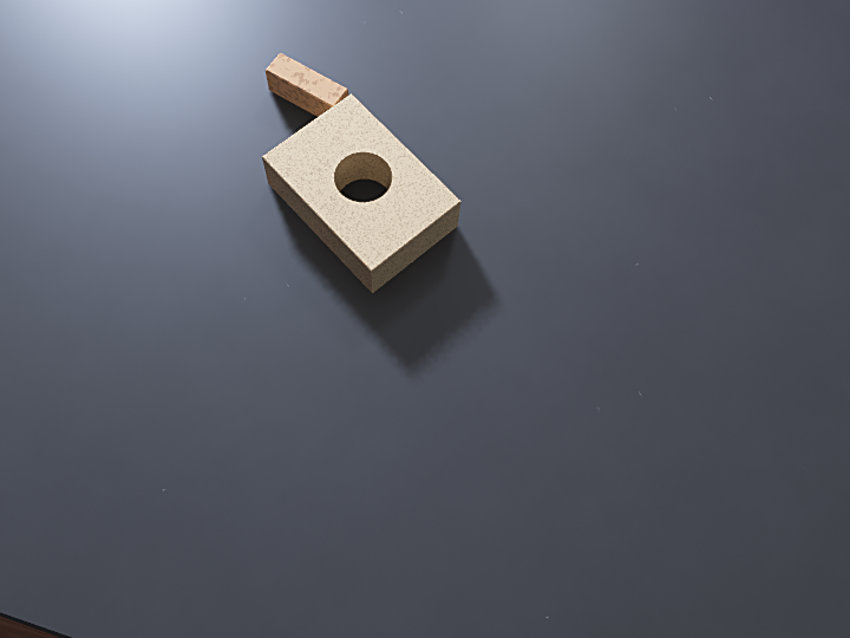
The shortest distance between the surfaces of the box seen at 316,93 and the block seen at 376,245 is 0.005 meters.
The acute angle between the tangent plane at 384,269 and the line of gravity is 1°.
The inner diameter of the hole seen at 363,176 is 0.036 meters.
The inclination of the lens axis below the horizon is 67°.
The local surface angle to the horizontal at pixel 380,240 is 0°.
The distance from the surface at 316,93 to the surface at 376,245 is 0.122 meters.
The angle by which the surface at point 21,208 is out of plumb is 90°.
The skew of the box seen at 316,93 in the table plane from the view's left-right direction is 31°.
